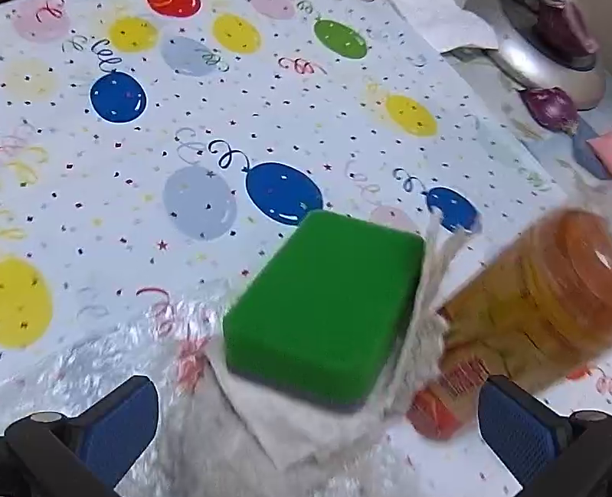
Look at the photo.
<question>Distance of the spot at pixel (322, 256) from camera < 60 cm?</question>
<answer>Yes.</answer>
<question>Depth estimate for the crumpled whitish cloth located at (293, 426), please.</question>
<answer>Approx. 24.9 cm.</answer>
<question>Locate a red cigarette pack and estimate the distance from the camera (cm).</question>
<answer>Not visible.</answer>
